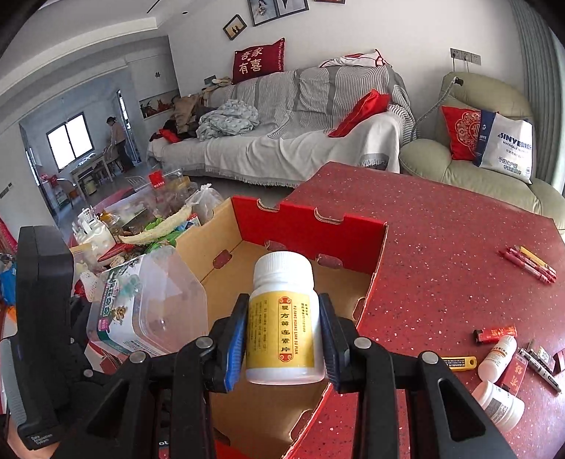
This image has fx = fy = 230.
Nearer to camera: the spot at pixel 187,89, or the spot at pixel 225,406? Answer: the spot at pixel 225,406
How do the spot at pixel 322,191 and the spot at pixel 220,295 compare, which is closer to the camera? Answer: the spot at pixel 220,295
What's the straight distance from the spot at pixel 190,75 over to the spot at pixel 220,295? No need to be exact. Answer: approx. 345 centimetres
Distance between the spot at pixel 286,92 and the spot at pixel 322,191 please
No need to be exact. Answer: approx. 162 centimetres
